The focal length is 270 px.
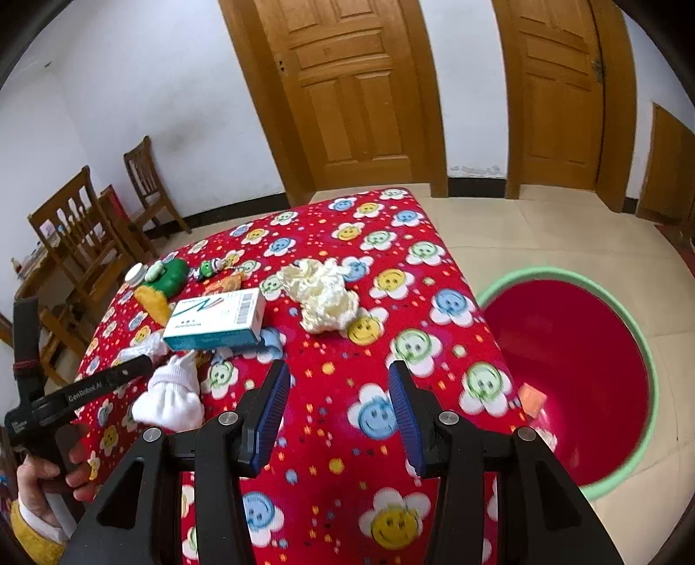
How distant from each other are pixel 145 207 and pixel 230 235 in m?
2.105

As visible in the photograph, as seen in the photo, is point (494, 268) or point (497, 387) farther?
point (494, 268)

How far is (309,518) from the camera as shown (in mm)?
120

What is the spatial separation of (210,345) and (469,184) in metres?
1.509

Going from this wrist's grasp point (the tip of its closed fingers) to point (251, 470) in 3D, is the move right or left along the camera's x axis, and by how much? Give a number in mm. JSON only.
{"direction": "left", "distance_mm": 27}

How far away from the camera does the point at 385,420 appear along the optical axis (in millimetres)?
157

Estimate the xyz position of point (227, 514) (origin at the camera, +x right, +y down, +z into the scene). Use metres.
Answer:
(-0.025, 0.048, 0.041)

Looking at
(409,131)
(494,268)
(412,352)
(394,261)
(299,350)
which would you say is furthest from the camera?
(409,131)

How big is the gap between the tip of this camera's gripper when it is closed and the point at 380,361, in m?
0.064

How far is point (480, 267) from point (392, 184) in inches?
34.87

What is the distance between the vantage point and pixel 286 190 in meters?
1.581

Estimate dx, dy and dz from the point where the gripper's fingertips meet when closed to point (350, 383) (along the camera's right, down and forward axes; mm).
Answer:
(5, 23, 52)

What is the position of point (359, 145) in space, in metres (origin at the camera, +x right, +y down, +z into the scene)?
(0.108, -0.930, 1.458)

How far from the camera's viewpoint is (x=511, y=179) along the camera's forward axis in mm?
1175

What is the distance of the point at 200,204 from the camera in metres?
1.769

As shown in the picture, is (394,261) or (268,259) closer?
(394,261)

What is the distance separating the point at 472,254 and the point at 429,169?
581mm

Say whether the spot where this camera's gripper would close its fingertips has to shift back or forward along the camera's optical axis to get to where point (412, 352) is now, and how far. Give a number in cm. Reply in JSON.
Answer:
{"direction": "forward", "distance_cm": 5.5}

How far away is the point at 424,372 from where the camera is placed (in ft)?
0.564

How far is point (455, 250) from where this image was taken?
1083mm

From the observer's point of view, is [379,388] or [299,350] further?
[299,350]

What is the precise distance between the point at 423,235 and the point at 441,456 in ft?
0.816

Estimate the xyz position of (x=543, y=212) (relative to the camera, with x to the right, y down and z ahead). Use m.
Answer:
(1.115, -0.471, 1.122)

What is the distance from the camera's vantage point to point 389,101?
3.931ft

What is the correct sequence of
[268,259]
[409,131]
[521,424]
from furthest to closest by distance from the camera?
[409,131] > [268,259] > [521,424]

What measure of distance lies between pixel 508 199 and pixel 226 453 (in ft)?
5.504

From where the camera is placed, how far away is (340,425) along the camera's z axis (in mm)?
162
